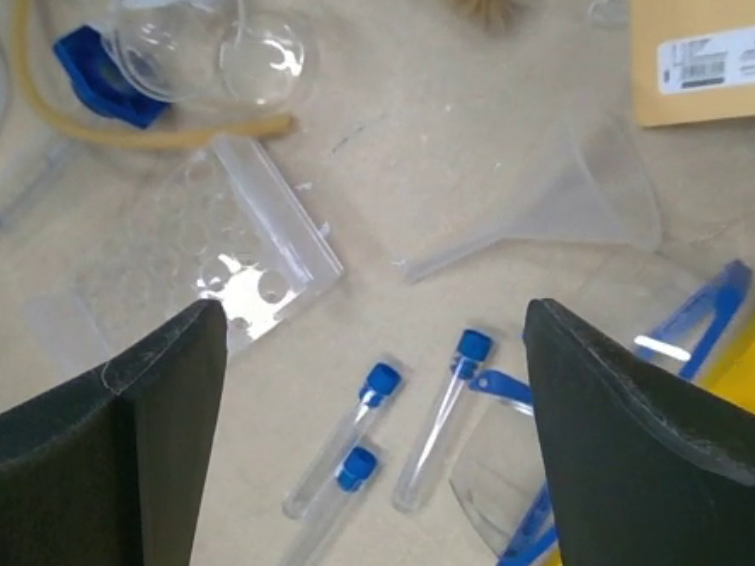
Question: Would you agree or disagree that, from the camera's view, the yellow rubber hose at (159, 140) is not on the gripper's right?
Answer: Agree.

Question: Would moving the yellow rubber hose at (159, 140) rightward in the camera view bring it horizontally closer to the blue cap at (360, 462)?
Answer: Yes.

